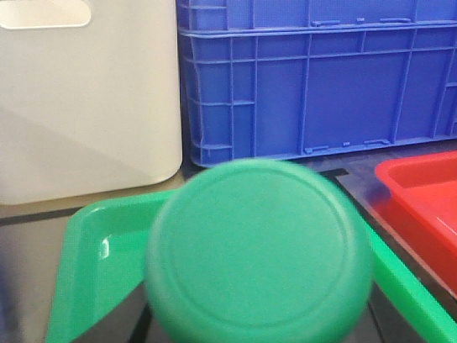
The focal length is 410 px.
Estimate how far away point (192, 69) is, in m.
0.47
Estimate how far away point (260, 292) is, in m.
0.07
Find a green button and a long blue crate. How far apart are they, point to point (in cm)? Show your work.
Green button: at (258, 268), depth ≈ 6.9 cm
Long blue crate: at (314, 92), depth ≈ 51.4 cm
Gap in the image plane ≈ 14.6 cm
Depth gap = 51.4 − 6.9 = 44.5 cm
Straight-line distance = √(gap in the image plane² + depth gap²) = √(14.6² + 44.5²) = 46.8 cm
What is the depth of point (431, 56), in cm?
53.3
